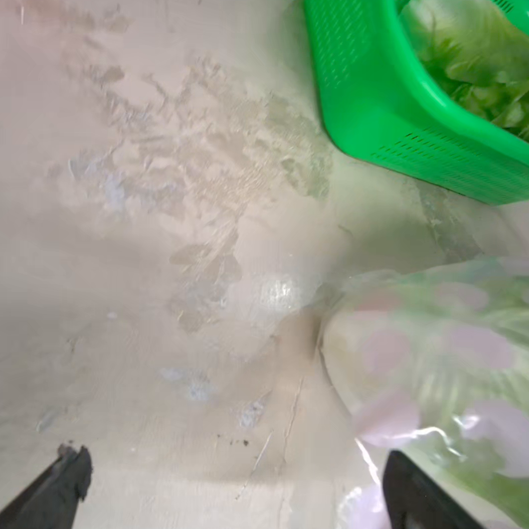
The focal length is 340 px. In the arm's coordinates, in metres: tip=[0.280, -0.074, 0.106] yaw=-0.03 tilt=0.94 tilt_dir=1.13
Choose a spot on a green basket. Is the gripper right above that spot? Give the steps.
Green basket: pixel (395, 123)
Where the gripper would land: (152, 442)
Gap right in the image ≈ 0.147 m
Gap up in the image ≈ 0.201 m
Image right, in the arm's axes = (cos(yaw), sin(yaw)) = (cos(-0.03), sin(-0.03)) = (1.000, -0.030)
Image up, in the arm's axes = (-sin(yaw), cos(yaw)) = (0.030, 1.000)
Move = gap right × image right + gap up × image up = 0.147 × (1.000, -0.030) + 0.201 × (0.030, 1.000) = (0.153, 0.197) m
Goal = tip + move = (0.280, -0.074) + (0.153, 0.197) = (0.433, 0.123) m
Length of the move = √(0.153² + 0.197²) = 0.249 m
Lined up (within 0.02 m)? 0.249 ≥ 0.02, so no
